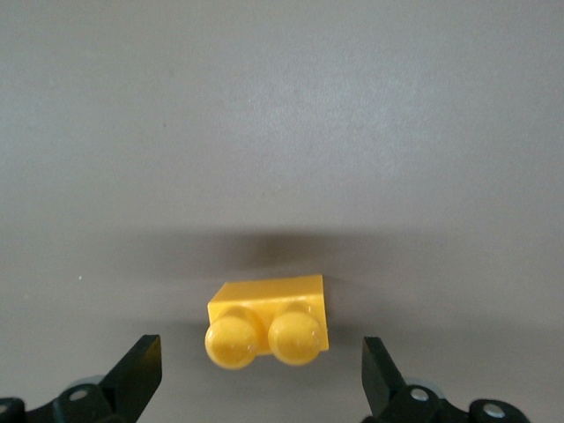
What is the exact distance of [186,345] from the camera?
22.3cm

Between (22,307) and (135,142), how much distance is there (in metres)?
0.138

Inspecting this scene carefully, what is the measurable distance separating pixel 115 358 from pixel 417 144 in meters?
0.237

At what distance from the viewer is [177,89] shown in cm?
20.6

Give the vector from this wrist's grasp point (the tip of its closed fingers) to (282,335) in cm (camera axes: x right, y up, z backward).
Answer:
(0.9, 0.5, 0.1)

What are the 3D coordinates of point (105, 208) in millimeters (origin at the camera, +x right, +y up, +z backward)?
(-115, 4, -218)

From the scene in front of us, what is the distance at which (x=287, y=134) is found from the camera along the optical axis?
8.05 inches

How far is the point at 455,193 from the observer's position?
0.201 metres

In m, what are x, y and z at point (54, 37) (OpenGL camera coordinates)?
(-0.142, 0.110, -0.209)

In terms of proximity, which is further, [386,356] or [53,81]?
[53,81]

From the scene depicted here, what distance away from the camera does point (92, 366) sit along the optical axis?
0.755 ft

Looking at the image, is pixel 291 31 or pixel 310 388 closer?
pixel 291 31

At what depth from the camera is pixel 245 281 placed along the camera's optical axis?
0.215 m

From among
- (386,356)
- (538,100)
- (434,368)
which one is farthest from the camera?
(434,368)

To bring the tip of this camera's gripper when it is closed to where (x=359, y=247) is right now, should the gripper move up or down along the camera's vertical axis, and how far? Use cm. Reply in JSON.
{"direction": "up", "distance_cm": 4.3}

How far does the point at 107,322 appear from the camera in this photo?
226mm

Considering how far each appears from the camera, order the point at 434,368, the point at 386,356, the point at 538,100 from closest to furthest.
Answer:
the point at 386,356 → the point at 538,100 → the point at 434,368

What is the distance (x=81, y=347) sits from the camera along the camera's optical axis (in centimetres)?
22.9

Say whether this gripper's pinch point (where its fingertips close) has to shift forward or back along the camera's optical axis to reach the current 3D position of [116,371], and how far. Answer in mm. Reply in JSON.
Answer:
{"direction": "back", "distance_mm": 47}

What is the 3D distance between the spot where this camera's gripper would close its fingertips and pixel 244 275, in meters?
0.059

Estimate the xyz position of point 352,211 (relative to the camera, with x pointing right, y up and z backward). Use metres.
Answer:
(0.041, 0.002, -0.206)

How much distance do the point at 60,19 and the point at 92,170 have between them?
0.093 m

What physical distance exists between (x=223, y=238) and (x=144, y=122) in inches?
3.41

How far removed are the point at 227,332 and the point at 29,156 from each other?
0.174 meters

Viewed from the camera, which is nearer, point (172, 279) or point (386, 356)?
point (386, 356)

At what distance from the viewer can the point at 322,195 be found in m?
0.207

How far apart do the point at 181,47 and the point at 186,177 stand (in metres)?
0.078
